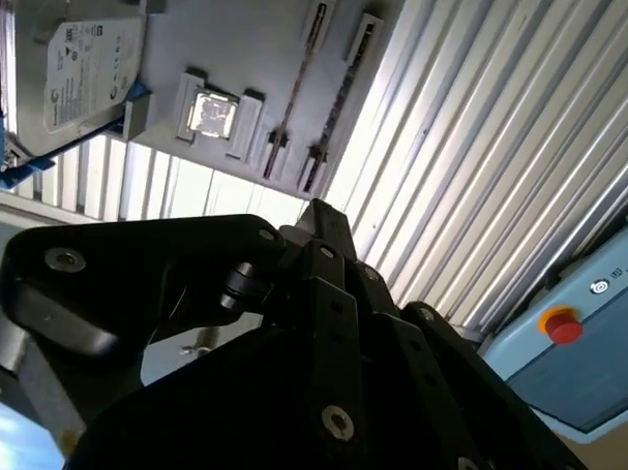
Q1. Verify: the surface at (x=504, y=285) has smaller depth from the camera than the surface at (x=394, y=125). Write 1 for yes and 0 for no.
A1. 0

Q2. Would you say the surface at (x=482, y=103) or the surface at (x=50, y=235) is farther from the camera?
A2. The surface at (x=482, y=103).

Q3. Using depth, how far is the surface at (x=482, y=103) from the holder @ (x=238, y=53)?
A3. 7.9 inches.

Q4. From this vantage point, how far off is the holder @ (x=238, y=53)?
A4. 12.3 inches.

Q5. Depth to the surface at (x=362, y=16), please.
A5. 11.7 inches.

